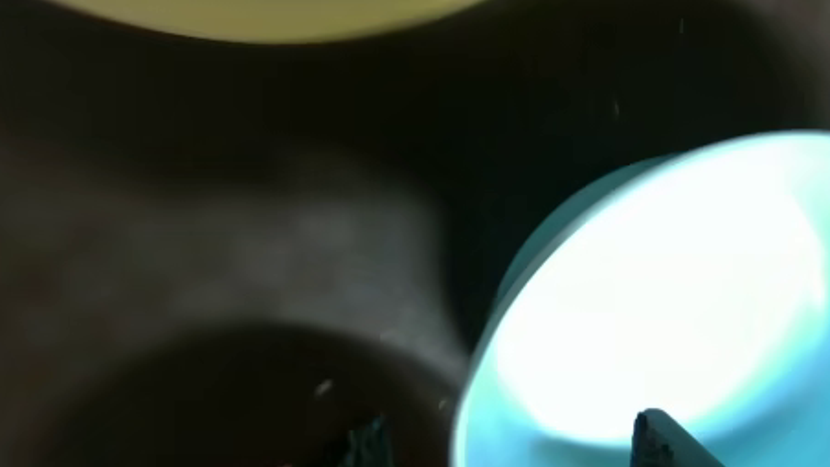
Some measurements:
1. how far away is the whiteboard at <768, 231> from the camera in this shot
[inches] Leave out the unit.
not in the image
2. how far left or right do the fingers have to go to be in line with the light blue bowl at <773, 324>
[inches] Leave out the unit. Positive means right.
2.8
